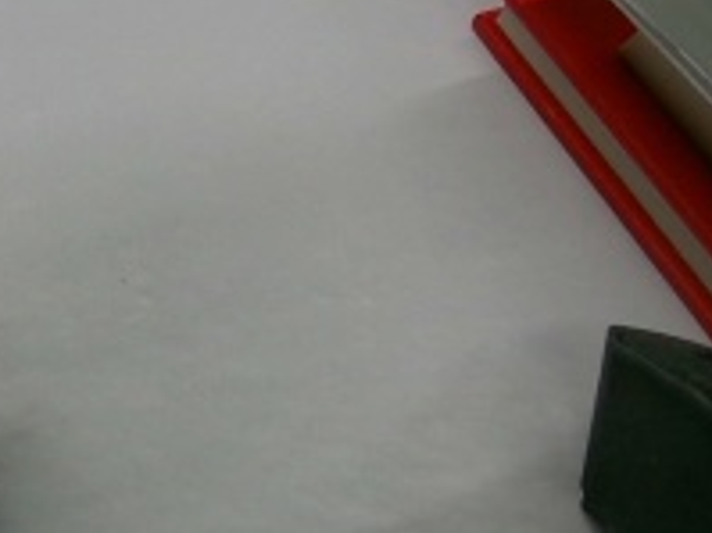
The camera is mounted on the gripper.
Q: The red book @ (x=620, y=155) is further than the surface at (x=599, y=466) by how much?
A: roughly 3.5cm
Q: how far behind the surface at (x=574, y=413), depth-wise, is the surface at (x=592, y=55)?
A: roughly 2.3cm
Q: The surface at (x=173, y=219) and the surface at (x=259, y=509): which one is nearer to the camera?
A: the surface at (x=259, y=509)
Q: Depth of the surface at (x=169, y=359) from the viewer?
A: roughly 10.7cm
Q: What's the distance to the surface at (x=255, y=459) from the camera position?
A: roughly 10.1cm
